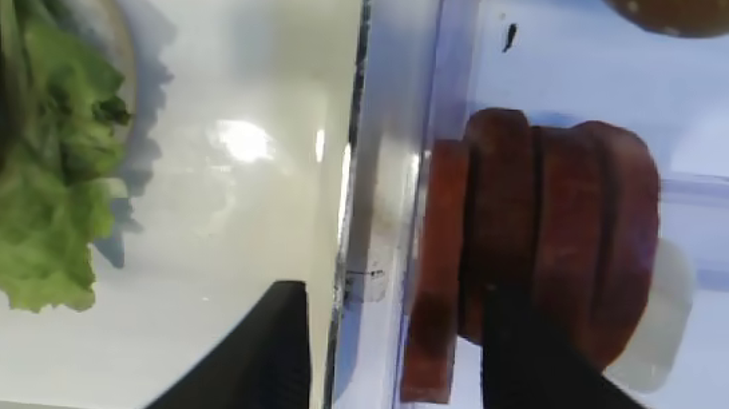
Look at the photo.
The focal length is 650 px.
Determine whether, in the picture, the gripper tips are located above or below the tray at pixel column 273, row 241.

below

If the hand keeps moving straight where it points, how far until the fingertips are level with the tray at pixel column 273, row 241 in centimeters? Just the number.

8.0

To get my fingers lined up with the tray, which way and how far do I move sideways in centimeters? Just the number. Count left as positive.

3.8

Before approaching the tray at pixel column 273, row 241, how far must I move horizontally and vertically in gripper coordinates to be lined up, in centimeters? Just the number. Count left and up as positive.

[3.8, -2.5]

